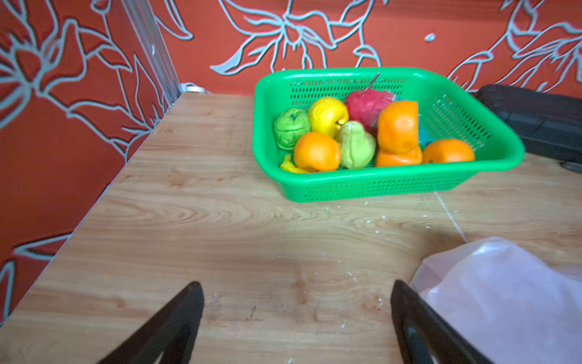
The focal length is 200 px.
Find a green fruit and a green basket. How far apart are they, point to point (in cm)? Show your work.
Green fruit: at (292, 125), depth ≈ 34.8 cm
Green basket: at (455, 116), depth ≈ 36.8 cm
Offset in the image plane ≈ 29.6 cm
Depth offset = 36.8 - 34.8 = 2.0 cm
Distance = √(offset in the image plane² + depth offset²) = √(29.6² + 2.0²) = 29.7 cm
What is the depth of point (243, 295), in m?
0.244
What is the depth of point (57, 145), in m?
0.303
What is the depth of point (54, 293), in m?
0.239
